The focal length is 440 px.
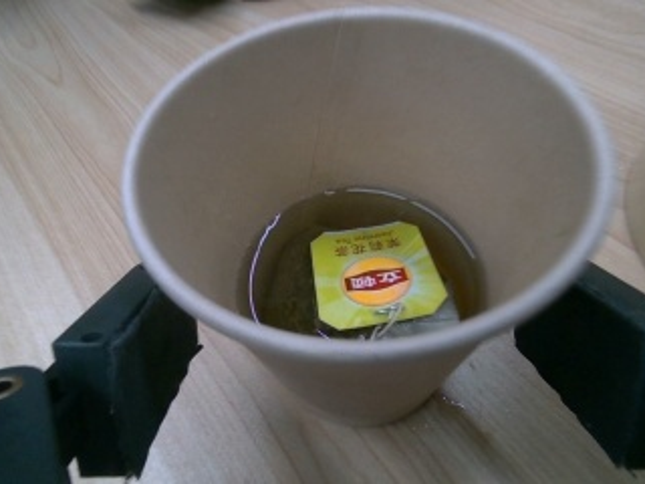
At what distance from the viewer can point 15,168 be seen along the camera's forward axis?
0.194 meters

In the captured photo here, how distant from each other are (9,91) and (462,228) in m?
0.250

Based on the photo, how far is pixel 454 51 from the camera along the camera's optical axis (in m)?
0.087

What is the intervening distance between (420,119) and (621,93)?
14.4 cm

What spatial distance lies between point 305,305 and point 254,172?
0.029 meters

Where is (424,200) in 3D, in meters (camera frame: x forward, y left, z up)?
(0.110, -0.025, 0.010)

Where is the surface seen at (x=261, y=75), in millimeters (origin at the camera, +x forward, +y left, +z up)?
(92, 13, 35)

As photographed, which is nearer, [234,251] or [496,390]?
[234,251]

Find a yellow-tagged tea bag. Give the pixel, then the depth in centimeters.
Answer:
(377, 277), 10.6 centimeters

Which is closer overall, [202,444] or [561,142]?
[561,142]

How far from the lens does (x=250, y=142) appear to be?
86 millimetres

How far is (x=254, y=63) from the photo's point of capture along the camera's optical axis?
3.52 inches

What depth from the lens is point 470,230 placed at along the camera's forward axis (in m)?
0.092

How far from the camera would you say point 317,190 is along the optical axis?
10.2 centimetres

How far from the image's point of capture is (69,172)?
0.189 metres

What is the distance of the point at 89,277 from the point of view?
157 mm

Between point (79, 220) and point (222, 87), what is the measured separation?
0.120 meters

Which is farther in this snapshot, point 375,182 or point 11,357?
point 11,357

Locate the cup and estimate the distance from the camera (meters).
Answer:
(367,202), 0.101 meters
